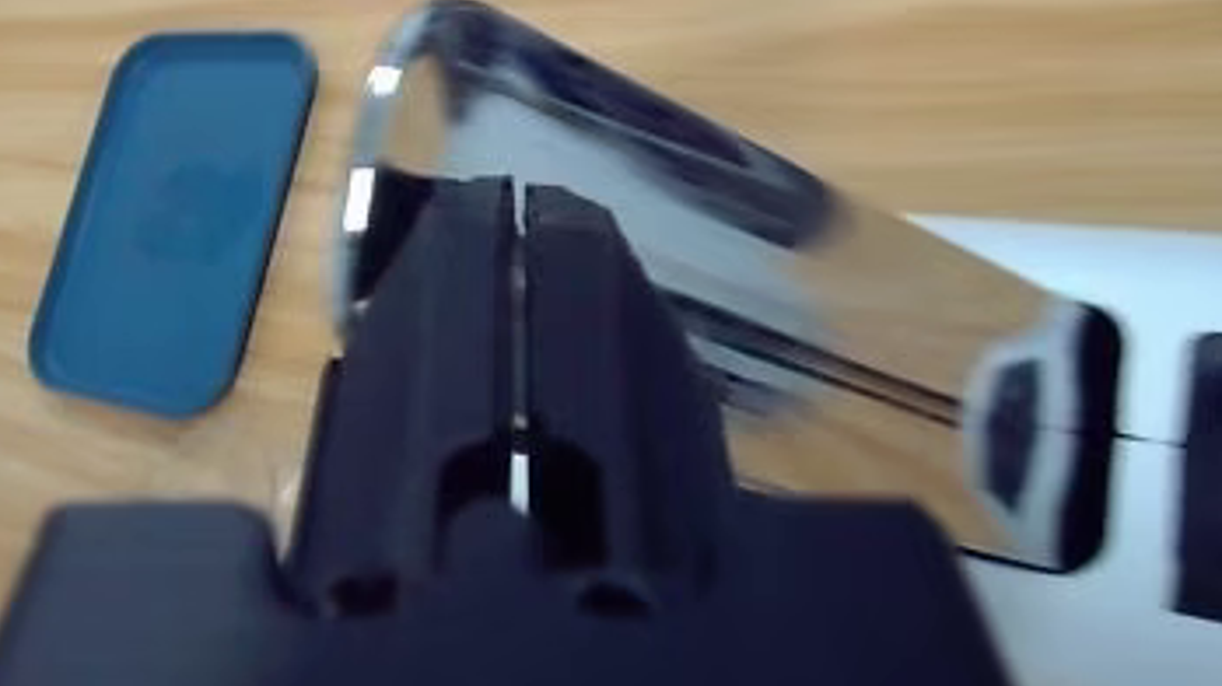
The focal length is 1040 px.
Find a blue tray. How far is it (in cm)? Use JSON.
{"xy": [197, 138], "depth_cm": 63.2}
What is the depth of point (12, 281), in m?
0.681
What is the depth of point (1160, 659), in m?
0.178
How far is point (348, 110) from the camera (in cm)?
58.5
